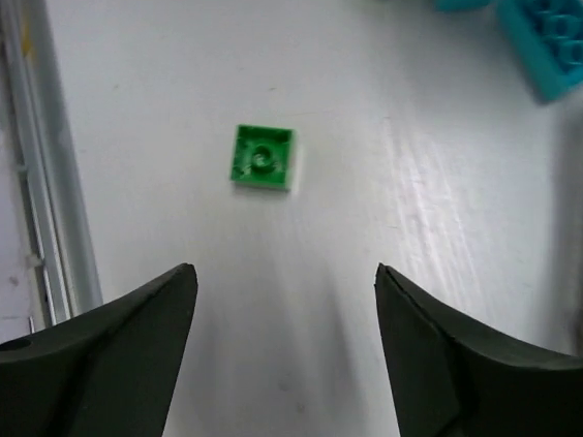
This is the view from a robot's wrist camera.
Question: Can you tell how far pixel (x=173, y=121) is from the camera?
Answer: Approximately 25.7 centimeters

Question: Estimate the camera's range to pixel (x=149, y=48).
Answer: Approximately 26.4 centimeters

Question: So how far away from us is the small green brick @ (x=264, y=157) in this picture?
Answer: Approximately 22.9 centimeters

